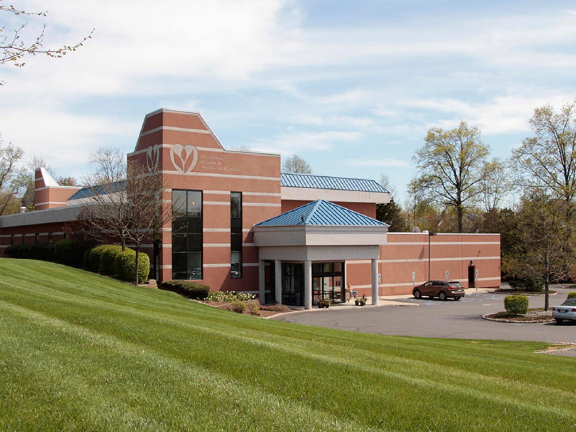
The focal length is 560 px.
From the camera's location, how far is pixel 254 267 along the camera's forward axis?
3931 centimetres

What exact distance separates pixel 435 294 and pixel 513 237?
2293cm

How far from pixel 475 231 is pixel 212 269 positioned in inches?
1985

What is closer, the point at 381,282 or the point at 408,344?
the point at 408,344

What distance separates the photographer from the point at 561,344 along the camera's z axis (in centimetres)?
2116

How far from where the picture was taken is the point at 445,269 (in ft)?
167

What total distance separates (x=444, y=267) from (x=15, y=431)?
48.1 m

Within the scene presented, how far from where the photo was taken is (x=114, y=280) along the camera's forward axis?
103 ft

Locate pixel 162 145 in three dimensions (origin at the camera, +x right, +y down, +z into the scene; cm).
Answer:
(-798, -451, 3550)

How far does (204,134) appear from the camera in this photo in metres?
37.1

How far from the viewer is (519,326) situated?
28.5 meters

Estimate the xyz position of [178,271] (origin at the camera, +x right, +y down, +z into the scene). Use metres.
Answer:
(-7.09, 3.59, 36.09)

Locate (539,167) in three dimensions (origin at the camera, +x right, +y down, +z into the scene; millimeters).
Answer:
(26544, -5166, 58719)

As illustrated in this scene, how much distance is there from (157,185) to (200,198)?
3.80 meters

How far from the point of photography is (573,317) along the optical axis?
28641 millimetres

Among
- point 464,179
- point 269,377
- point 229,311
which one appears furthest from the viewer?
point 464,179

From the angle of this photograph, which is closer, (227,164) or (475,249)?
(227,164)

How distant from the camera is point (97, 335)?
10508 millimetres

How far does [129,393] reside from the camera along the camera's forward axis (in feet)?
23.2

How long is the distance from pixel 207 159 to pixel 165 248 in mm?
6621

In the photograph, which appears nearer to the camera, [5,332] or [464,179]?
[5,332]

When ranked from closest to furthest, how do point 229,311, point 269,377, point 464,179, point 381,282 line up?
point 269,377
point 229,311
point 381,282
point 464,179

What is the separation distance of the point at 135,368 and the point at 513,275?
3155cm
